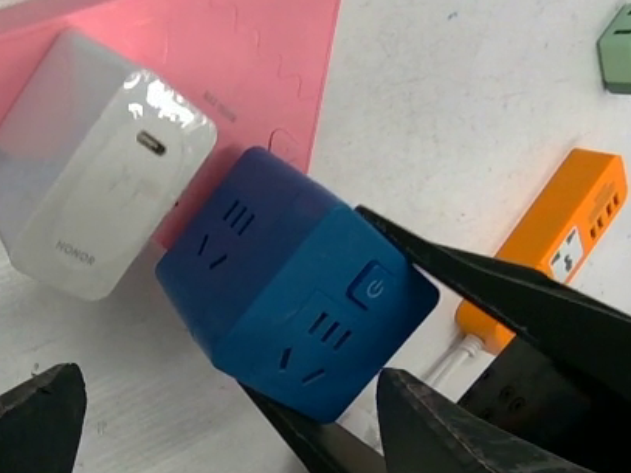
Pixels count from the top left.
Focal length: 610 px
**Is the gripper going to be short of the pink power strip even after moving 45 mm in the direction it points?
(A) No
(B) Yes**
B

**remaining end effector advance to the white charger?
(A) 68 mm
(B) 39 mm**
B

**So if I just push forward from here, do I pass within 50 mm of the pink power strip?
(A) No
(B) Yes**
B

**Do we move right or left to line up with the white charger?
(A) right
(B) left**
B

